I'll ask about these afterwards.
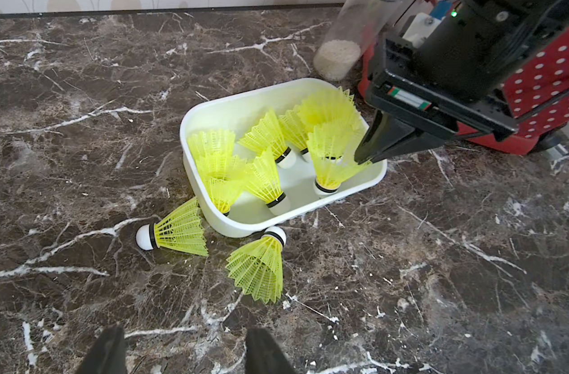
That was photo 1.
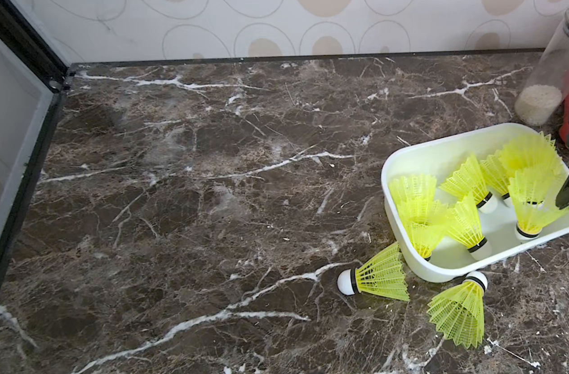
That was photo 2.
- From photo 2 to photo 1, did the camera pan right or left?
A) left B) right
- B
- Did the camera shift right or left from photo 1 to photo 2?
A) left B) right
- A
